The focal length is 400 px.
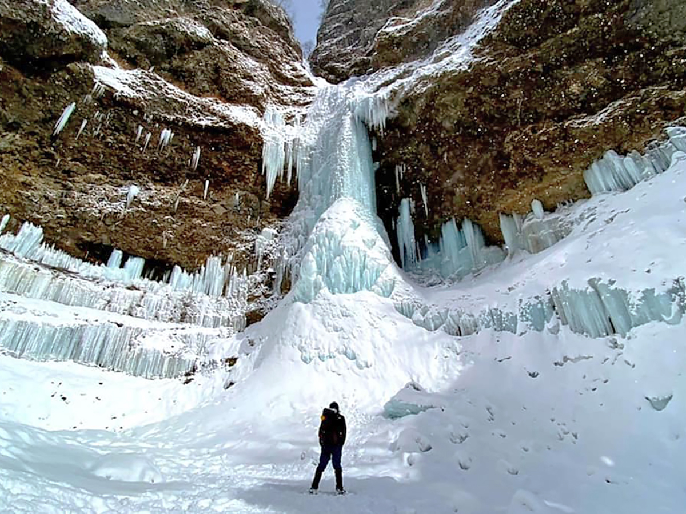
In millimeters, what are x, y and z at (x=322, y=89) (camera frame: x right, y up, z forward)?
(-888, 7117, 17219)

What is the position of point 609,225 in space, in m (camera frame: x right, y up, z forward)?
(5.99, 0.71, 9.09)

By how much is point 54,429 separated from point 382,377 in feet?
23.9

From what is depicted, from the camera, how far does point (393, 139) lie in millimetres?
14000

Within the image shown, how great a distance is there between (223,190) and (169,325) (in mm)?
4962

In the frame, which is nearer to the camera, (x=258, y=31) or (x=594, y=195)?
(x=594, y=195)

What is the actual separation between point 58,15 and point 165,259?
299 inches

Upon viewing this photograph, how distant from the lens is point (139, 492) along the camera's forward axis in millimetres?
3982

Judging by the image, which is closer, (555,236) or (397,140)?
(555,236)

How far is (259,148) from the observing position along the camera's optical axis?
47.2ft

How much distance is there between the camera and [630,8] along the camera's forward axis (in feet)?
34.2

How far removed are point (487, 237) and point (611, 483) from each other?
903 centimetres

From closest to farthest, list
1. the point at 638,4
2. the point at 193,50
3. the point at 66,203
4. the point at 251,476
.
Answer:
the point at 251,476 < the point at 638,4 < the point at 66,203 < the point at 193,50

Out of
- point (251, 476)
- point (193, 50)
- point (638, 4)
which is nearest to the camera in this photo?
point (251, 476)

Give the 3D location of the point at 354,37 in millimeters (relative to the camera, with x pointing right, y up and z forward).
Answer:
(654, 12887, 23719)

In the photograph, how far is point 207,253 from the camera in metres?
14.0

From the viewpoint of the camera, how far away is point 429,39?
52.9 feet

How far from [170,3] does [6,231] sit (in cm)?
1028

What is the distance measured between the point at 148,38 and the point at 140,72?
73.3 inches

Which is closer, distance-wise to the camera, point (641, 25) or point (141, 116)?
point (641, 25)

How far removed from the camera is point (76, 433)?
8102 millimetres

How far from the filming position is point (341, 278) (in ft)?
37.6

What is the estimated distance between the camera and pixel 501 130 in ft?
40.4
